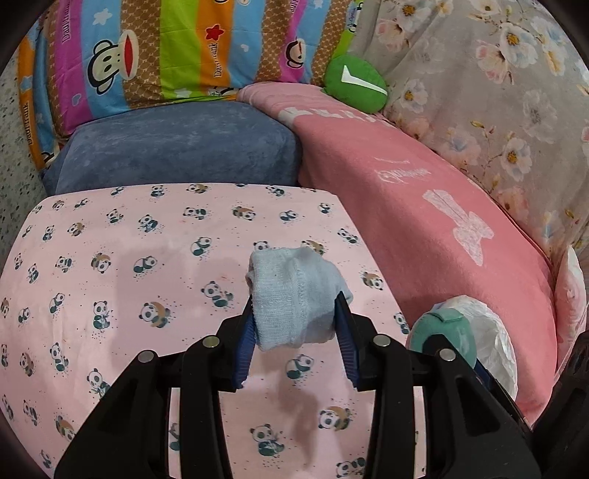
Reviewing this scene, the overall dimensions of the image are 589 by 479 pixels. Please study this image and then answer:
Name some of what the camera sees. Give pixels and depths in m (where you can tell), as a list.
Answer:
- floral quilt (497, 92)
- pink blanket (423, 206): 0.427 m
- striped monkey-print pillow (166, 48)
- blue cushion (177, 144): 0.465 m
- pink panda cloth (110, 258): 0.224 m
- green round cushion (355, 85): 0.910 m

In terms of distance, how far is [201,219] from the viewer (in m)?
0.309

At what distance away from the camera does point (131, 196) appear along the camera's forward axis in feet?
1.003

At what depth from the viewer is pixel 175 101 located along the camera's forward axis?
64.6 centimetres

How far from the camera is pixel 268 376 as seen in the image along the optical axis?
195 millimetres

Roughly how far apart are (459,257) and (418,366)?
0.406 m

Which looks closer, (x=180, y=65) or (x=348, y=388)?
(x=348, y=388)

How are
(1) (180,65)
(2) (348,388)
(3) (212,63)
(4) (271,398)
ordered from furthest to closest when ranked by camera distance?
(3) (212,63), (1) (180,65), (2) (348,388), (4) (271,398)

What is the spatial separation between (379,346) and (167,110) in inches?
34.25

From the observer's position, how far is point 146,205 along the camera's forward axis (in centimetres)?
29.9

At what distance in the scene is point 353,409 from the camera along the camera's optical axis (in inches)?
7.25

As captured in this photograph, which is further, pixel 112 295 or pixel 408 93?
pixel 408 93

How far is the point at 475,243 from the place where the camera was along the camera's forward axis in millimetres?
407

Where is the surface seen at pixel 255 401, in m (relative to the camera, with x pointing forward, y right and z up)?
(0.173, -0.038, -0.155)

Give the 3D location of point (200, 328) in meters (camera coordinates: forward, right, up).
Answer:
(0.209, -0.099, -0.093)

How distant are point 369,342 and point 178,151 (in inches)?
21.64

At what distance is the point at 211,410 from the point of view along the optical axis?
0.047m

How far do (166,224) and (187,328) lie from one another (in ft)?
0.513
